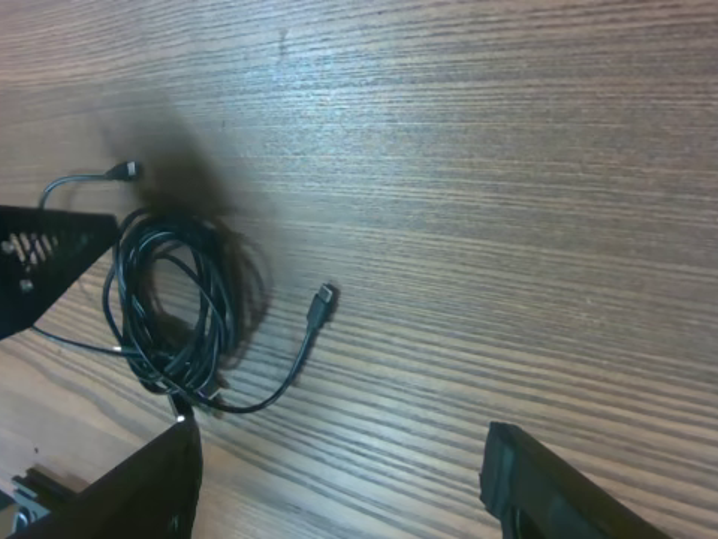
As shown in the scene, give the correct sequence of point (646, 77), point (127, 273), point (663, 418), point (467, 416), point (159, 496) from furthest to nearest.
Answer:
point (127, 273) → point (467, 416) → point (663, 418) → point (646, 77) → point (159, 496)

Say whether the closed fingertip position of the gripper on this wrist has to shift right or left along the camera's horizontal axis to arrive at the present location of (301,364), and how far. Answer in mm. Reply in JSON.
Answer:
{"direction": "left", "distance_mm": 30}

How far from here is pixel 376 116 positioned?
221 millimetres

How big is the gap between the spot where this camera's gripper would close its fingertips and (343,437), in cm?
18.4

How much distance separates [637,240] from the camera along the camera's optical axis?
7.13 inches

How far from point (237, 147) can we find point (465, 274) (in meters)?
0.141

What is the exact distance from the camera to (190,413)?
1.065 feet

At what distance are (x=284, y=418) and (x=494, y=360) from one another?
13.5 cm

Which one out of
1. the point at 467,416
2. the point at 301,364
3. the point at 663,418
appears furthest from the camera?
the point at 301,364

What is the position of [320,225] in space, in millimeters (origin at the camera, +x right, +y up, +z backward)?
(-19, 22, -247)

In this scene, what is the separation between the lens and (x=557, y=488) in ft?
0.222

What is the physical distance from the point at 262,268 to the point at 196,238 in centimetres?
4.4

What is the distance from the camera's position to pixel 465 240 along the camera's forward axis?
0.697 feet

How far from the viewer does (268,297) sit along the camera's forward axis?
0.900 feet

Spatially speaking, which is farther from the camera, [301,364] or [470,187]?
[301,364]

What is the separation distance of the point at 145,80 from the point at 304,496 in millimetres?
269

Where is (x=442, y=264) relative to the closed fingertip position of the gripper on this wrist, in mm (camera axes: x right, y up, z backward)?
(39, 37, -125)

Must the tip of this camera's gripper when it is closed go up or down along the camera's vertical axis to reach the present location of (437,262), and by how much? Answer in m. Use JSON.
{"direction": "up", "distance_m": 0.038}

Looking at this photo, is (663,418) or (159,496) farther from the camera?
(663,418)

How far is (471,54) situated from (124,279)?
0.243 metres

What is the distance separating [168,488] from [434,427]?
182mm

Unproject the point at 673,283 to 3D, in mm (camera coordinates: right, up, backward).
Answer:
(115, -5, -178)

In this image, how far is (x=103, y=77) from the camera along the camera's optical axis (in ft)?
0.995

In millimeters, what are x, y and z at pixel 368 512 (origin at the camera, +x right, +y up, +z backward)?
(5, -137, -272)

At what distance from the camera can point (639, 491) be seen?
0.655 ft

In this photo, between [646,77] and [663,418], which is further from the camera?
[663,418]

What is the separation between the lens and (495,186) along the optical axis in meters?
0.202
